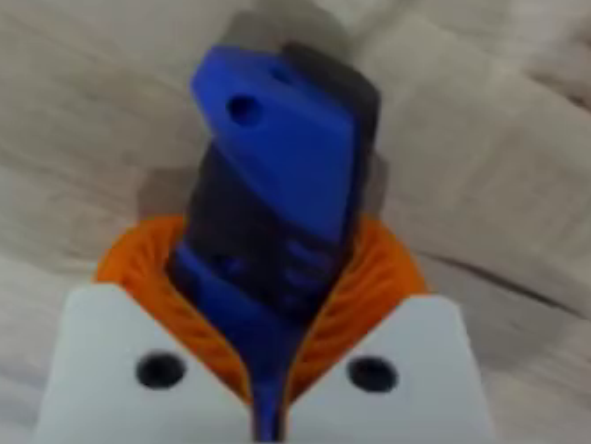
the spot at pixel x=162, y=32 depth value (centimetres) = 15.9
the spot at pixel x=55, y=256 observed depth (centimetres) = 19.9
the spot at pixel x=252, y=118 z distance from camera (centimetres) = 16.0
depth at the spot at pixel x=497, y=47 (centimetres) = 16.9
